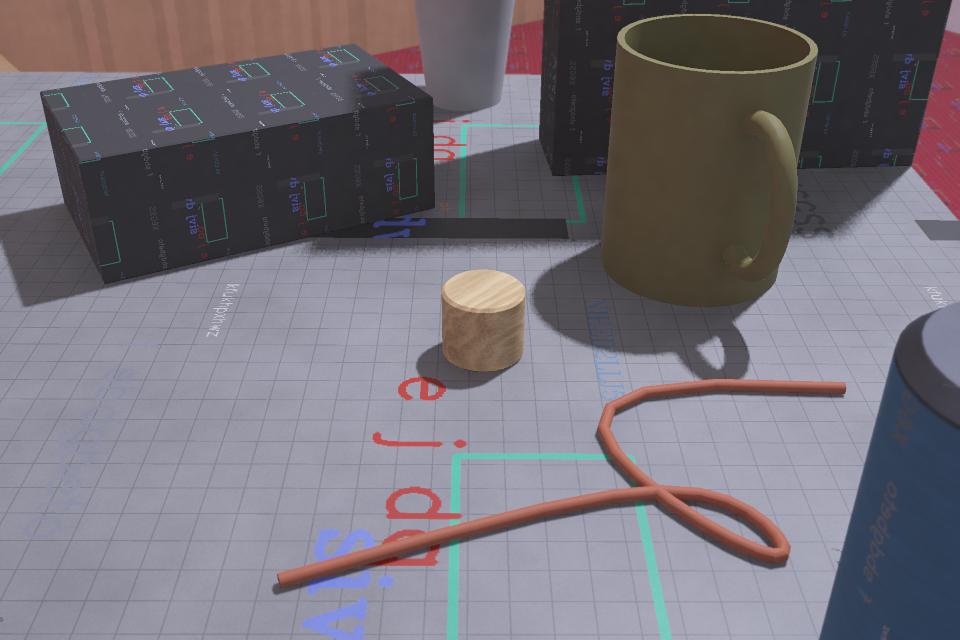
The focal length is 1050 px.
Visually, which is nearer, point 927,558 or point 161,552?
point 927,558

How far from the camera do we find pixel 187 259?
49.4 centimetres

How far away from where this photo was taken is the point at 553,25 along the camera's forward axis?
56.0cm

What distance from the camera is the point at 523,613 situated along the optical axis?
0.32 m

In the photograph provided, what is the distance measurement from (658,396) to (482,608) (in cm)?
12.8

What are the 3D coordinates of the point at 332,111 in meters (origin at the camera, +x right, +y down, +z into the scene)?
(-0.070, -0.100, 0.499)

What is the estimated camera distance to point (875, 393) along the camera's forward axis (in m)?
0.41

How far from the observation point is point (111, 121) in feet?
1.59

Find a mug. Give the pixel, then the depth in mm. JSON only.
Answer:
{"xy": [704, 156], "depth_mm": 430}

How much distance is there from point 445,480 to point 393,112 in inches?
8.51

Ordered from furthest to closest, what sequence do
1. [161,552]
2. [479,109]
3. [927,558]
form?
[479,109], [161,552], [927,558]

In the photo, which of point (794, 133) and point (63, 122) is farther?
point (63, 122)

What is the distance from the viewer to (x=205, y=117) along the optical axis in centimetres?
49.1

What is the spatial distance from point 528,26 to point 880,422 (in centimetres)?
392.8

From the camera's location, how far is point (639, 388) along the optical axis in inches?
16.00

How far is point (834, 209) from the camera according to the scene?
55.3 centimetres

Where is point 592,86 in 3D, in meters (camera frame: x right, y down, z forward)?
(0.060, -0.125, 0.560)

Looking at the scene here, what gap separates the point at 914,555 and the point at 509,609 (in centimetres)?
14.5
